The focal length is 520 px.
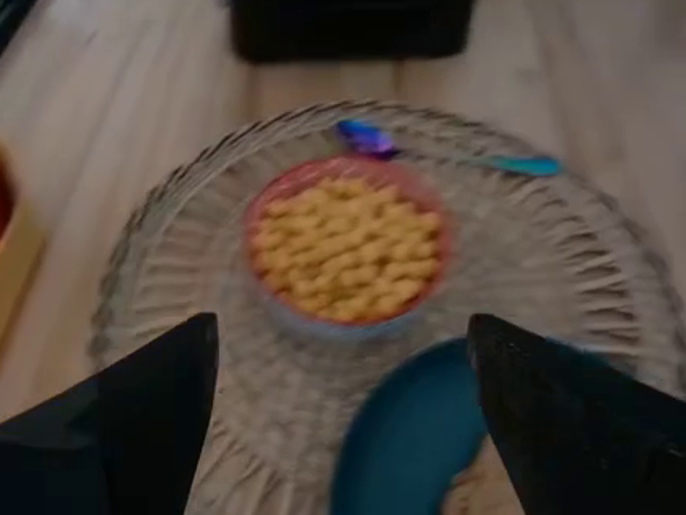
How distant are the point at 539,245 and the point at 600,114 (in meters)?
0.166

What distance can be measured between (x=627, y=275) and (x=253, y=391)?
26.0 cm

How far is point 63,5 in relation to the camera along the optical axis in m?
0.533

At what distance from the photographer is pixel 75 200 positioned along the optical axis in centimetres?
38.6

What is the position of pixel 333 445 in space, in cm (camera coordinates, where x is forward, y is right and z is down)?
(29.2, -0.6, 10.6)

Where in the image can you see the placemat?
(183, 263)

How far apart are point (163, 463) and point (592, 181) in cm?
41.4

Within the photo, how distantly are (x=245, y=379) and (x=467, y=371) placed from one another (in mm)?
130

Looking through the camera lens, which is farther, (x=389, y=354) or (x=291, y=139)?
(x=291, y=139)

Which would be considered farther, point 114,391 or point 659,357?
point 659,357

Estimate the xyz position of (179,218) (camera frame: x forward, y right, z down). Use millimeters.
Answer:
(375, -121, -29)

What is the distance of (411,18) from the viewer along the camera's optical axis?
0.461 meters

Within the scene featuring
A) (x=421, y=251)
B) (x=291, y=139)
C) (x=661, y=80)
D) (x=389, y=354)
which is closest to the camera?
(x=421, y=251)

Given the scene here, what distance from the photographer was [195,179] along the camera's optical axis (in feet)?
1.300

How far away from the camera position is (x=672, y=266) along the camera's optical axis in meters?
0.372

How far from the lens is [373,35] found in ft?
1.543

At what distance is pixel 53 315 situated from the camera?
1.084ft

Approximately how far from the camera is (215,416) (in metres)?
0.297
